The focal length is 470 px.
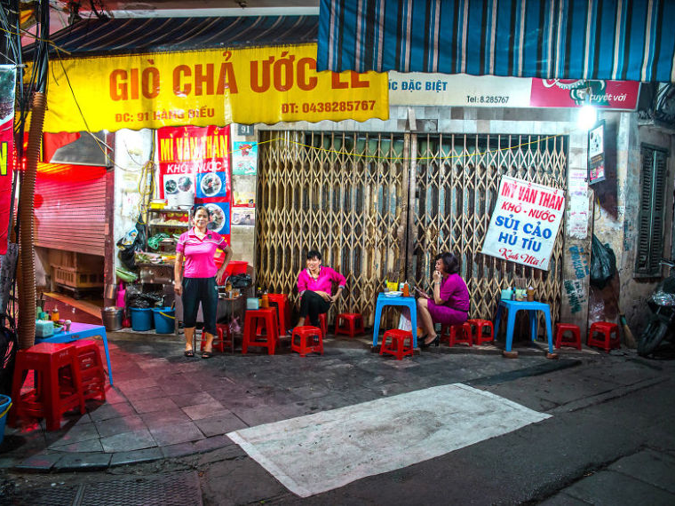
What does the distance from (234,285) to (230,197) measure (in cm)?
176

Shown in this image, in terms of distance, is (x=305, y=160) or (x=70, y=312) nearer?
(x=305, y=160)

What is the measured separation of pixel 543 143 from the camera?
766 cm

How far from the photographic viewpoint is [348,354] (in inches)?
257

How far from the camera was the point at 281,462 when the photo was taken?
3.44 m

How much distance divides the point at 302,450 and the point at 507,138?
6079 mm

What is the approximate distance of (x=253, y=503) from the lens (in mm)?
2959

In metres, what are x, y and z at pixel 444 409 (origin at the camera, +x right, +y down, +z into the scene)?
(1.02, 1.50, 4.53)

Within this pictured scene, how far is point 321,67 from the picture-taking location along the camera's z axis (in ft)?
13.5

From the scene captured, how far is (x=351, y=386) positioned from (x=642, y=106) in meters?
6.32

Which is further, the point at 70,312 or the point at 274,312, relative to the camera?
the point at 70,312

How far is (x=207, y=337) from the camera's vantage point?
622cm

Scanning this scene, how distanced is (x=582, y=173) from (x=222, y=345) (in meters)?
6.09

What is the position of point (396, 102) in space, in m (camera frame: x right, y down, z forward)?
(0.93, -2.36, 7.42)

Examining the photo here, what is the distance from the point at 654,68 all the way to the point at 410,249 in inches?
168

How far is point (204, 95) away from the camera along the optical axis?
16.1 feet

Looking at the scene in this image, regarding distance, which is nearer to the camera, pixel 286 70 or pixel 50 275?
pixel 286 70

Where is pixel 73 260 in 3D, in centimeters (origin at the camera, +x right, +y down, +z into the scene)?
(-624, 18, 1106)

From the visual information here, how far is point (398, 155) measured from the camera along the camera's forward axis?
773 cm

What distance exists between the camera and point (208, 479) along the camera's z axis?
325 centimetres

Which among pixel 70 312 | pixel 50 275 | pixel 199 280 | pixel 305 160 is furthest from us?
pixel 50 275

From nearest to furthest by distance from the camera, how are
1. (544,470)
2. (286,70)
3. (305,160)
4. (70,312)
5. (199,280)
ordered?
(544,470) → (286,70) → (199,280) → (305,160) → (70,312)

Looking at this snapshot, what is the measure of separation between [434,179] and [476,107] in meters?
1.28
